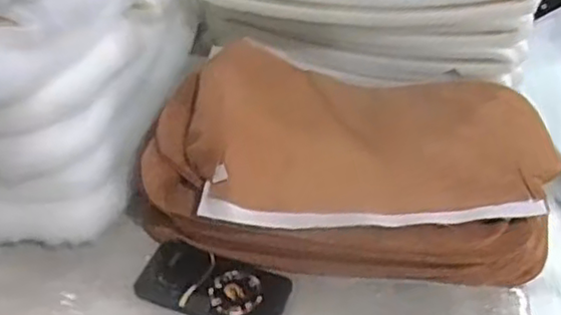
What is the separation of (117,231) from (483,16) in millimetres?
567

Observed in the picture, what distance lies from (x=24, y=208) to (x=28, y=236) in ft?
0.127

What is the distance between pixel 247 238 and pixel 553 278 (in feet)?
1.993

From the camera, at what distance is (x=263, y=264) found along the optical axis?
2.573 ft

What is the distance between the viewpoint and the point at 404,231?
28.05 inches

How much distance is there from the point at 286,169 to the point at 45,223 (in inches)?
11.02

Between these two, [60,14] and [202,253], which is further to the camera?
[202,253]

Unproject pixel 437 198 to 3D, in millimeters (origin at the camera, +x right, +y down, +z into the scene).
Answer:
(185, 48, 784)

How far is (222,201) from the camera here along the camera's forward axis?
72.7cm

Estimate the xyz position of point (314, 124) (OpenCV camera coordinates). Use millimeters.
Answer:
(44, -42, 867)

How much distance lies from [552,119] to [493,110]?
2.006ft

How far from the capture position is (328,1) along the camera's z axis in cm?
95.0

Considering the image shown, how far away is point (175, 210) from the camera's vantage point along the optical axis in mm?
759

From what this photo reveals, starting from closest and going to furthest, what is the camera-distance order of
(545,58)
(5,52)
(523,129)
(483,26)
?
1. (5,52)
2. (523,129)
3. (483,26)
4. (545,58)

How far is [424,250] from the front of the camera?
0.722 m

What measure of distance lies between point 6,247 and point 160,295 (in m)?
0.198

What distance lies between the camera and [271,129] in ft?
2.736

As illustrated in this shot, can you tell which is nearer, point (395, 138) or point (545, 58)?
point (395, 138)

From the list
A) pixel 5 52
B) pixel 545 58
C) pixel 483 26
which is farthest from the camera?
pixel 545 58

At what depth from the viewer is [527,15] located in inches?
35.80

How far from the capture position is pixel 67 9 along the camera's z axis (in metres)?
0.668

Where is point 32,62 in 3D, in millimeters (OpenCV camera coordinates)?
(-235, -90, 664)
